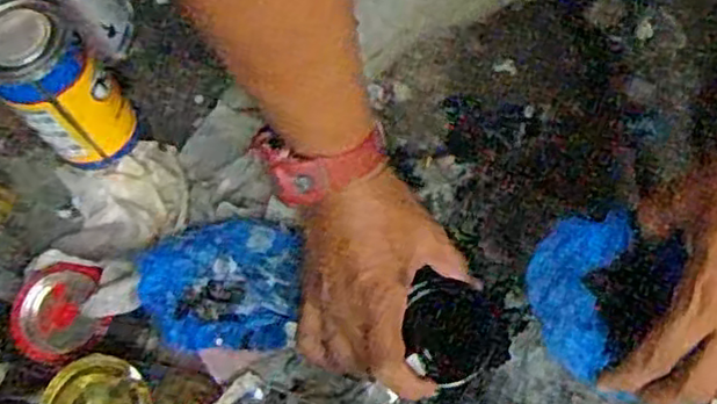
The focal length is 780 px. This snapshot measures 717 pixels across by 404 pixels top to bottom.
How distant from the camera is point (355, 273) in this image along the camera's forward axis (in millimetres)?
494

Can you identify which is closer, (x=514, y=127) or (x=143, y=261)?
(x=143, y=261)

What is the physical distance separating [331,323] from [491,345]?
16.6 centimetres

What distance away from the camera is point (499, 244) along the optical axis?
0.648m

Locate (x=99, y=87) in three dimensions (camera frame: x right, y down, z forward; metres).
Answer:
(-0.196, -0.088, 0.632)

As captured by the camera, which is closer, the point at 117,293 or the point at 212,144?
the point at 117,293

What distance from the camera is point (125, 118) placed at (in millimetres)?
678

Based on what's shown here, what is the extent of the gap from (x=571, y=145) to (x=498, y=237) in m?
0.101

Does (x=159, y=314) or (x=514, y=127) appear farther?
(x=514, y=127)

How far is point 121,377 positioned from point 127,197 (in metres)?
0.201

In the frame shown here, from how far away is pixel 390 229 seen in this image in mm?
504

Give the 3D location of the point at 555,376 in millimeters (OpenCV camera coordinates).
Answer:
(158, 140, 606)

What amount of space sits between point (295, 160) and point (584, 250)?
0.183 m

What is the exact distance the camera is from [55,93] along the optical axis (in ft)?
1.963

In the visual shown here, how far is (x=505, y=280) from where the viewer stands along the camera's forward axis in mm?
634

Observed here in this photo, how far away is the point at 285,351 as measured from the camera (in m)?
0.637

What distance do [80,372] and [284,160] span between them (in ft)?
0.624

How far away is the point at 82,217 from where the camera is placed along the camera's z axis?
2.280 ft

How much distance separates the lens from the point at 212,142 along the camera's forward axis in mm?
690

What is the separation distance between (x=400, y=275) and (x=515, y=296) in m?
0.161

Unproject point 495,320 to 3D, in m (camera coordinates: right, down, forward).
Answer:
(0.113, 0.097, 0.626)
